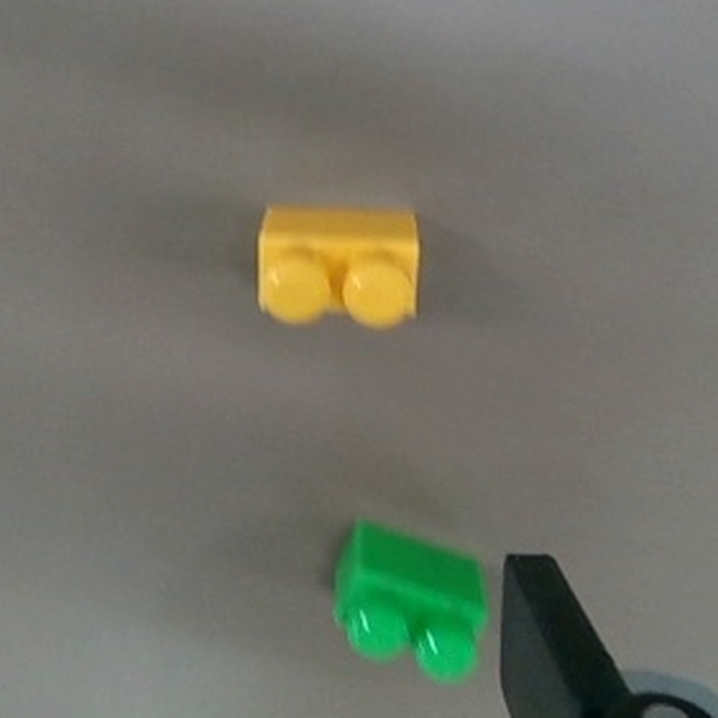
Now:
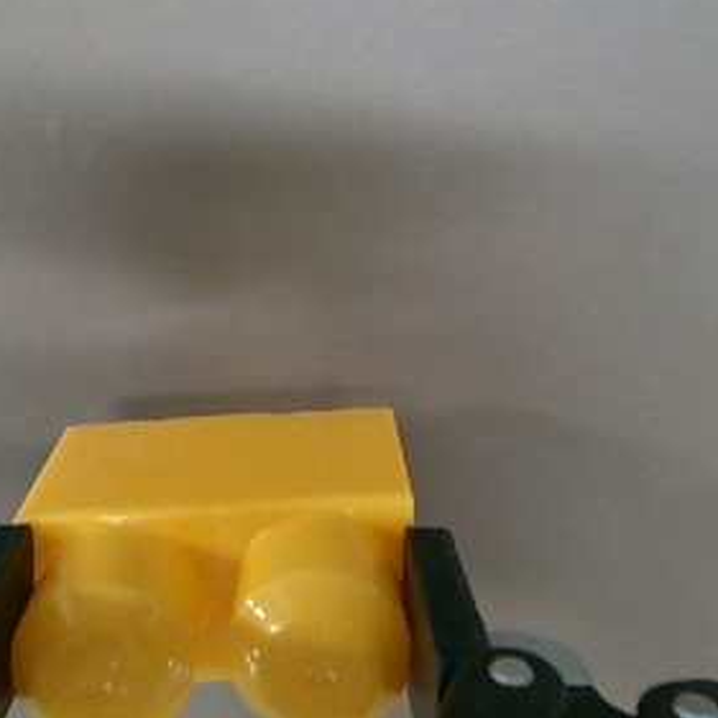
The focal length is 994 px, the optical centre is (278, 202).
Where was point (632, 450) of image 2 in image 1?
[560, 252]
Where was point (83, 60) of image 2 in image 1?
[294, 32]
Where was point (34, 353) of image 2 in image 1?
[252, 182]
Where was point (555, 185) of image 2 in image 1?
[532, 112]
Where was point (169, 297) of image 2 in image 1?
[326, 157]
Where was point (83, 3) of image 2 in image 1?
[297, 3]
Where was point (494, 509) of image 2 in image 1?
[486, 279]
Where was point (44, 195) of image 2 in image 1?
[266, 100]
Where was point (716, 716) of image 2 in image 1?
on the gripper
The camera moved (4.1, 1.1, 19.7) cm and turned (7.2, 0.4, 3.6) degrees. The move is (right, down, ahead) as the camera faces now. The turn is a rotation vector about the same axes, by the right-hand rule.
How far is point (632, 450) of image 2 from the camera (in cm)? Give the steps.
Match in image 1: (560, 252)
Lens distortion: small
With the camera's turn undone = (560, 252) rotated by (-7.2, -0.4, -3.6) degrees = (563, 360)
Shift in y = 360 - 450 = -90 px
Pixels from centre = 360 - 202 = 158 px
Depth = (focal length · move down - pixels from centre · move ahead) / shift = (994 · 1.1 - 158 · 19.7) / (-90) = (1093.4 - 3112.6) / (-90) = -2019.2 / (-90) = 22.4 cm
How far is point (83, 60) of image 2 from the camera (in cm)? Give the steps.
Match in image 1: (294, 32)
Lens distortion: small
With the camera's turn undone = (294, 32) rotated by (-7.2, -0.4, -3.6) degrees = (280, 158)
Shift in x = 280 - 83 = 197 px
Pixels from centre = 280 - 278 = 2 px
Depth = (focal length · move right - pixels from centre · move ahead) / shift = (994 · 4.1 - 2 · 19.7) / 197 = (4075.4 - 39.4) / 197 = 4036 / 197 = 20.5 cm
